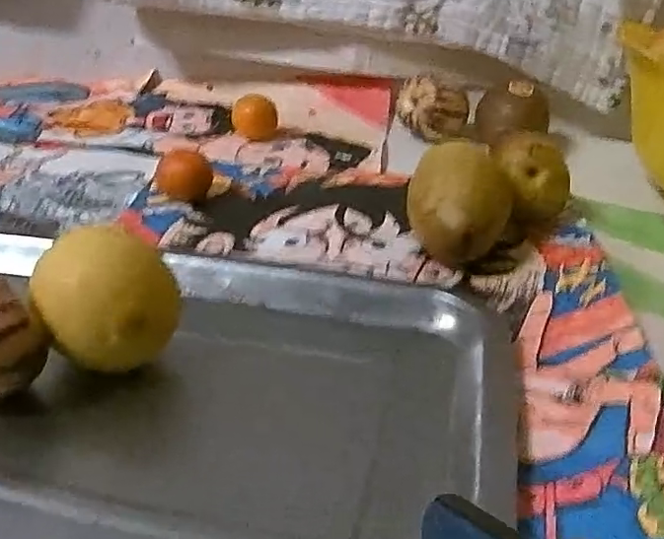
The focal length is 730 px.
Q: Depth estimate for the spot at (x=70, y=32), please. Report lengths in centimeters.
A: 60.7
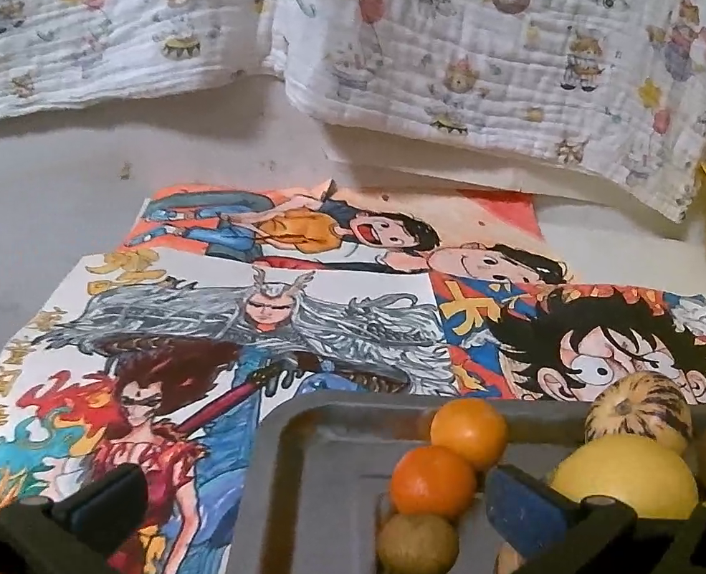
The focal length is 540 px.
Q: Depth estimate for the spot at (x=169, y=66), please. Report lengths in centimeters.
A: 41.1
